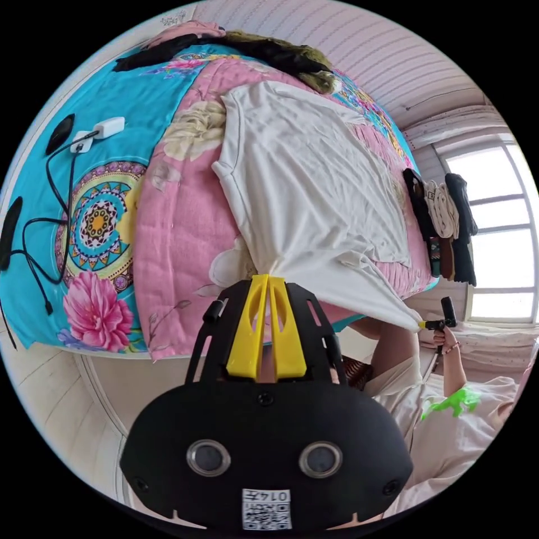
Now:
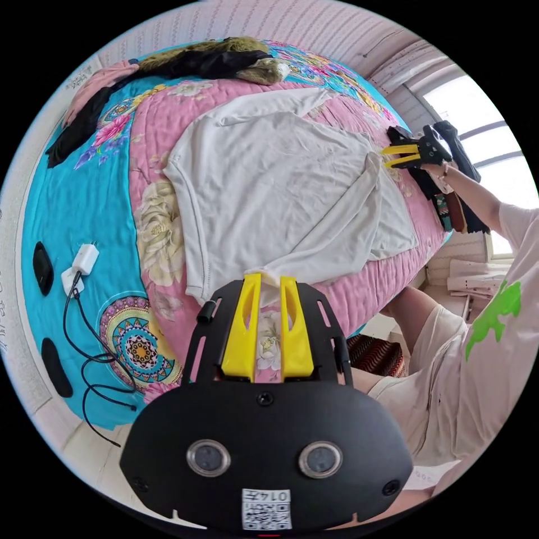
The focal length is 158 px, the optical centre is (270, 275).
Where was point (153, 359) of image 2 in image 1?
[105, 235]
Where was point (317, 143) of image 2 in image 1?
[346, 141]
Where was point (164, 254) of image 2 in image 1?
[189, 140]
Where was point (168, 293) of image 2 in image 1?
[173, 165]
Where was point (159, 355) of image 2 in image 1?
[114, 232]
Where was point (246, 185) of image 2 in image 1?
[284, 132]
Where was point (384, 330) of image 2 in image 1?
hidden
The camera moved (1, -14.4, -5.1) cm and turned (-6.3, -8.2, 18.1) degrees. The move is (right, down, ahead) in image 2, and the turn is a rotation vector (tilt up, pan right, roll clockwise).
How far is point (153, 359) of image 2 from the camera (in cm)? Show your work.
Same point in image 1: (105, 235)
Lens distortion: too large to triangulate
Estimated depth ~ 20.3 cm
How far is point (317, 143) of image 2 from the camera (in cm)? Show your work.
Same point in image 1: (346, 141)
Lens distortion: too large to triangulate
Estimated depth ~ 30.7 cm
